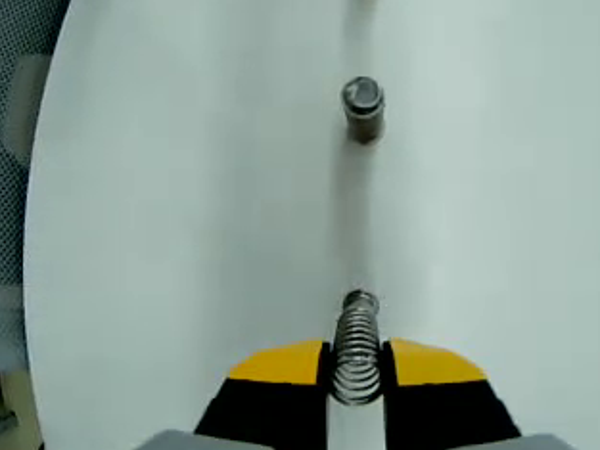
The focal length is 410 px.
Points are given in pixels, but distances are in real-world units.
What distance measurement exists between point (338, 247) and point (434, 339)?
6.5 centimetres

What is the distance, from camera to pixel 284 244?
0.642ft

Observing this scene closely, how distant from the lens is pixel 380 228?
0.615 ft

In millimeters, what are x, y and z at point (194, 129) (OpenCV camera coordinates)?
(-56, -48, 203)

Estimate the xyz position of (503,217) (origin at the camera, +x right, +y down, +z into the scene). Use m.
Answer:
(0.097, -0.001, 0.177)

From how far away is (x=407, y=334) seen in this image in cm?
18.7

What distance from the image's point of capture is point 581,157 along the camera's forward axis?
168mm

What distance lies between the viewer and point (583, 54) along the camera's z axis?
0.543 feet

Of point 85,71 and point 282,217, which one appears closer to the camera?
point 282,217

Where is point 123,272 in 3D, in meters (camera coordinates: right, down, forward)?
(-0.099, 0.030, 0.212)

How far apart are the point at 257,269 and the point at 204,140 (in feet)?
0.231

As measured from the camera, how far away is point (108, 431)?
21.9cm

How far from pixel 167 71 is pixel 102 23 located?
0.069 m

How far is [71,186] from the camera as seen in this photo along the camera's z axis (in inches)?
8.60

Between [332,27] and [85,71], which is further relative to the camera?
[85,71]

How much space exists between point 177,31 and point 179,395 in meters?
0.204

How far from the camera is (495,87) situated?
0.577 ft

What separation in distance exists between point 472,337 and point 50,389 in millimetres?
269

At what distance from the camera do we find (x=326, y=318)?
0.633 ft

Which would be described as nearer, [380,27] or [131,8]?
[380,27]

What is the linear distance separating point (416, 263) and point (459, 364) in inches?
3.89
